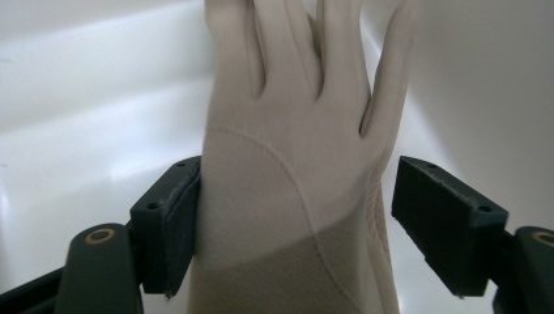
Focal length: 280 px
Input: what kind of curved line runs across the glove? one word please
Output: seam
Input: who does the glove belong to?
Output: can't tell from the photo
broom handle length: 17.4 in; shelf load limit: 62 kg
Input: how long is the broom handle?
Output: the broom handle is 17.4 in long.
Input: Say whether the beige glove at (294,182) is located less than 6.8cm from the camera that shot this. Write 1 for yes and 0 for no.
Output: 0
Input: The point at (271,56) and the beige glove at (294,182): distance?
Output: ~4.6cm
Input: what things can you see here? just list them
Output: a beige glove, black gripper fingers, a white surface
Input: Which is farther from the spot the photo was taken from, the point at (312,190) or the point at (421,148)?
Output: the point at (421,148)
